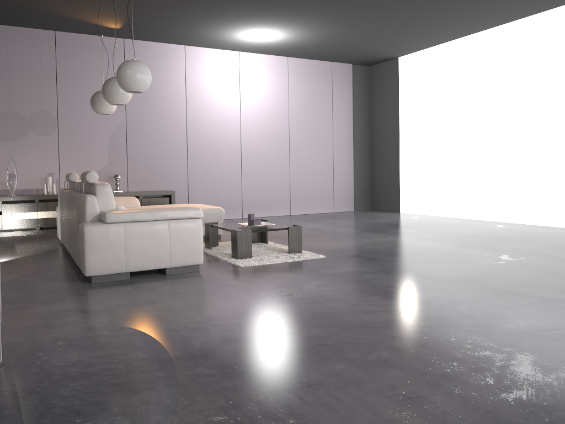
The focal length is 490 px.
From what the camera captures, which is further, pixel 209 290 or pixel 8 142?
pixel 8 142

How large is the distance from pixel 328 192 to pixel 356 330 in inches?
286

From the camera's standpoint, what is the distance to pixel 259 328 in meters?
2.56

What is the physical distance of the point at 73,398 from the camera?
70.6 inches

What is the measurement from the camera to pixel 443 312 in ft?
9.15

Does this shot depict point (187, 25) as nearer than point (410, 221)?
Yes

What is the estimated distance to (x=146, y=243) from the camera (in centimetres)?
385

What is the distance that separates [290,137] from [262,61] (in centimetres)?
150

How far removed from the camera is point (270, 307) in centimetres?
296

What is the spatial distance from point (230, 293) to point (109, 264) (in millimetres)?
1049

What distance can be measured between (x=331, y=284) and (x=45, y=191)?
5215 millimetres

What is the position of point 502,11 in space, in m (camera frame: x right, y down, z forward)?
(3.06, -2.45, 6.78)

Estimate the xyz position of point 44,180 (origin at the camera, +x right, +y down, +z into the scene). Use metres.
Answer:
(-3.55, -0.11, 7.31)

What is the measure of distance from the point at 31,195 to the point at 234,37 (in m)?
3.86

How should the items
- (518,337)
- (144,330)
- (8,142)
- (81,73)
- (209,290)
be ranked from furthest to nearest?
(81,73)
(8,142)
(209,290)
(144,330)
(518,337)

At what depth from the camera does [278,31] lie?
758 cm

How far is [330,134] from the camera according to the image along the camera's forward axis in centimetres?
973

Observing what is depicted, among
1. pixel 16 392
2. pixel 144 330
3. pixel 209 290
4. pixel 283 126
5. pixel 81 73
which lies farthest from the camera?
pixel 283 126

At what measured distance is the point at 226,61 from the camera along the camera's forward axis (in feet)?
28.4

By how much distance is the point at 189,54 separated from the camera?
8.32 metres

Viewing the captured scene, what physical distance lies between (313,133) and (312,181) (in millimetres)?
926

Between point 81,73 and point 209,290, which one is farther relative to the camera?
point 81,73

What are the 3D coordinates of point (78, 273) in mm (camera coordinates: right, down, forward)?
(-1722, 717, 4117)
